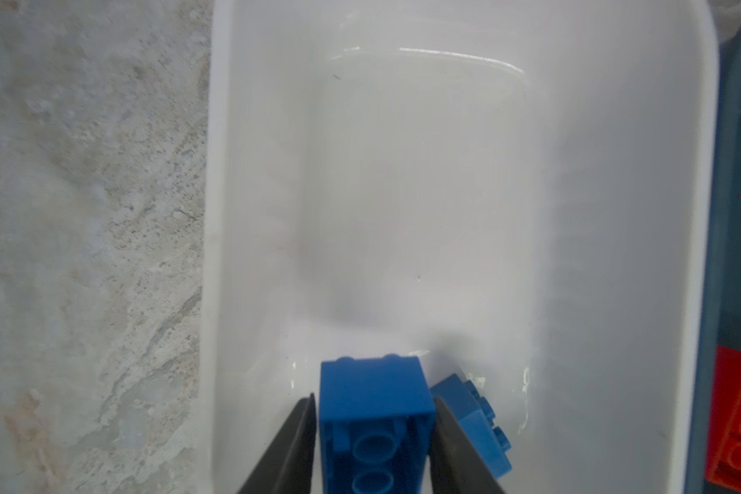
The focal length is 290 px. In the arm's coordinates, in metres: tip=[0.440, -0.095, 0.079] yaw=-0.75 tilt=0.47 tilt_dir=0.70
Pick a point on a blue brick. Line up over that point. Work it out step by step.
Blue brick: pixel (378, 412)
Spot straight below the gripper: (368, 414)
Offset right in the picture ≈ 0.002 m
Offset up in the picture ≈ 0.010 m
Picture right, in the arm's axes = (cos(yaw), sin(yaw)) = (cos(-0.75), sin(-0.75)) = (0.732, -0.682)
Picture up, in the arm's axes = (-sin(yaw), cos(yaw)) = (0.682, 0.732)
Move = offset right × picture right + offset up × picture up = 0.002 × (0.732, -0.682) + 0.010 × (0.682, 0.732) = (0.008, 0.006) m
Goal = tip + move = (0.440, -0.095) + (0.008, 0.006) = (0.448, -0.089) m
Length of the move = √(0.008² + 0.006²) = 0.010 m
Lined up before moving (within 0.02 m)? 0.010 < 0.02, so yes
